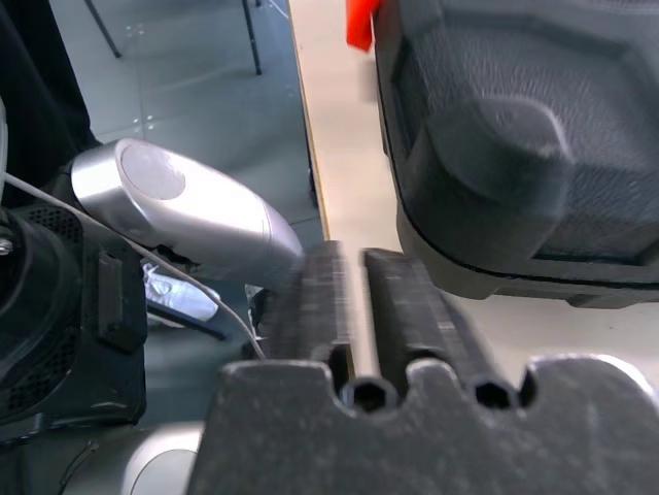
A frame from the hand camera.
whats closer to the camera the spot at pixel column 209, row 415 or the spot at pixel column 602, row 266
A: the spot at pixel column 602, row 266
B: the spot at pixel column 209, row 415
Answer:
B
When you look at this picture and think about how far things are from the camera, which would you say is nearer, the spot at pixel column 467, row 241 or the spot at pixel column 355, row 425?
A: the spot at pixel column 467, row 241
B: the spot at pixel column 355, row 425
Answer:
B
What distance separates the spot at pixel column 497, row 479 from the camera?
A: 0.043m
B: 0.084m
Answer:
A
